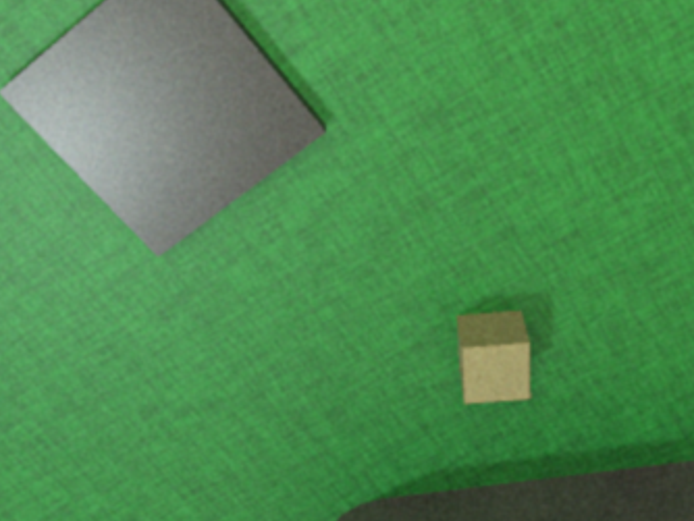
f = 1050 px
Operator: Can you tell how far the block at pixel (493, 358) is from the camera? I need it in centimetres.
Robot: 35.5 centimetres
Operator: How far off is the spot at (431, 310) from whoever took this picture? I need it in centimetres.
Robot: 37.3 centimetres
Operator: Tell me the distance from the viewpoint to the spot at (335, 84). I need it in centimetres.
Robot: 33.6 centimetres
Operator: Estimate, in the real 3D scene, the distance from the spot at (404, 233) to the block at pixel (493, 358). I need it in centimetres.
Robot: 5.2 centimetres
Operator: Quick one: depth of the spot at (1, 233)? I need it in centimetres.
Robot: 36.1 centimetres
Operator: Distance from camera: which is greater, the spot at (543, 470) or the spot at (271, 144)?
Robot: The spot at (543, 470)
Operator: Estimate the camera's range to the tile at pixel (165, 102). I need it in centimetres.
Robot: 33.2 centimetres
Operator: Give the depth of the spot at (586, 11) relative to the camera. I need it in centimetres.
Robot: 32.4 centimetres
